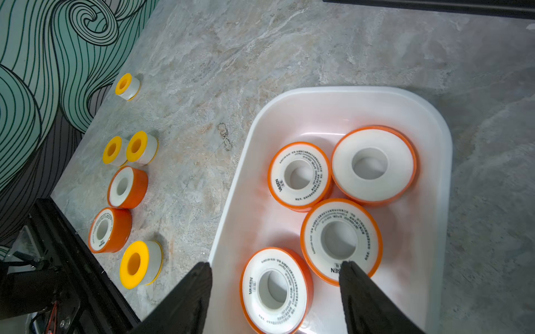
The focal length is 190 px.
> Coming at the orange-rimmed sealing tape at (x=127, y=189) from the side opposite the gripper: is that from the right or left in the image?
left
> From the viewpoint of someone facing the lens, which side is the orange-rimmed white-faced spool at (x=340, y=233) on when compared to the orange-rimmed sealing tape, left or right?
left
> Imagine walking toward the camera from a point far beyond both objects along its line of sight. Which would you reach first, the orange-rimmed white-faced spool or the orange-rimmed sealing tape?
the orange-rimmed sealing tape
